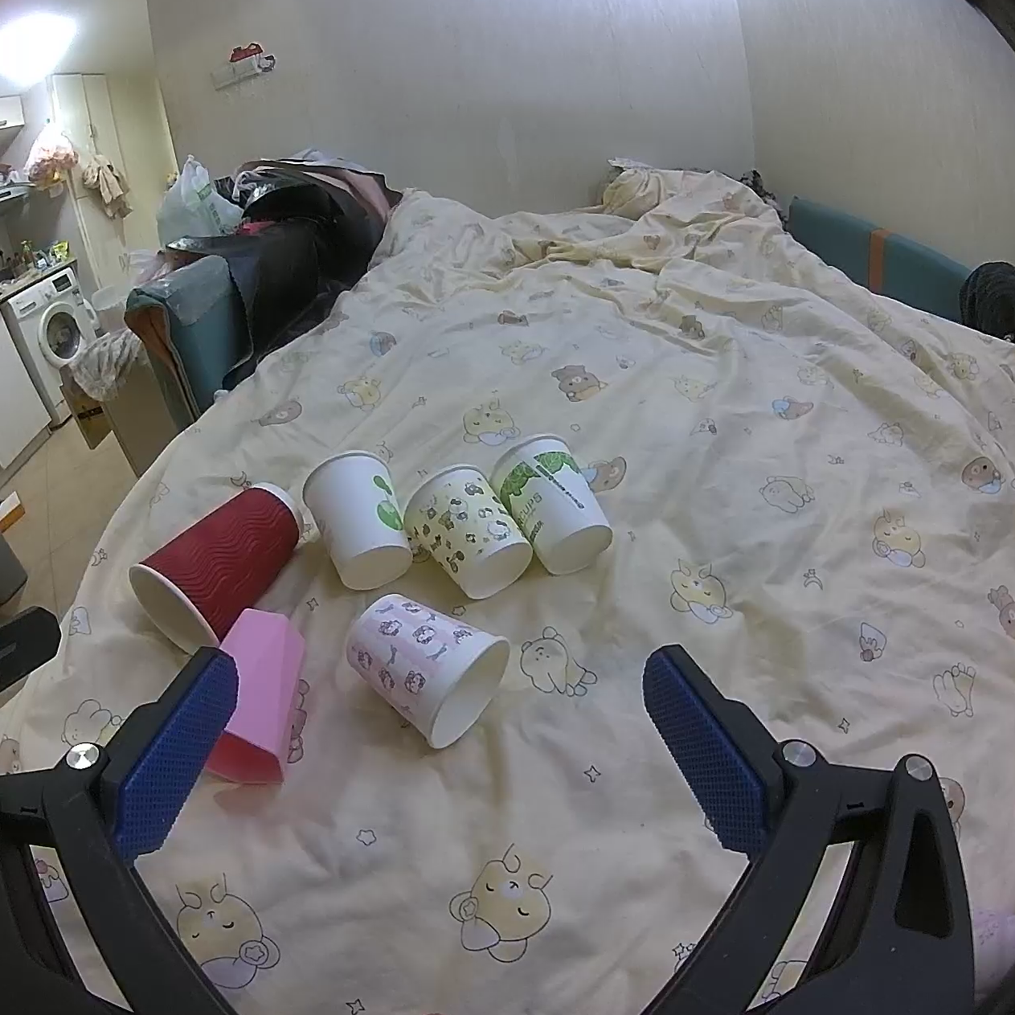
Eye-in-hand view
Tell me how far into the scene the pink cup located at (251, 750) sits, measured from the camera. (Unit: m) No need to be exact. Roughly 0.22 m from the viewpoint.
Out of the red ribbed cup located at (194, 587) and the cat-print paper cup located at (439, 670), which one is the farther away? The red ribbed cup is further away.
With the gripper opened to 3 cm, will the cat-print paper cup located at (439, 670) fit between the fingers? no
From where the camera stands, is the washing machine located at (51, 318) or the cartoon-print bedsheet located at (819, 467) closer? Going with the cartoon-print bedsheet.
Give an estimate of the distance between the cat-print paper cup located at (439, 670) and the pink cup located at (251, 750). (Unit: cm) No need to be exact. Approximately 11 cm.
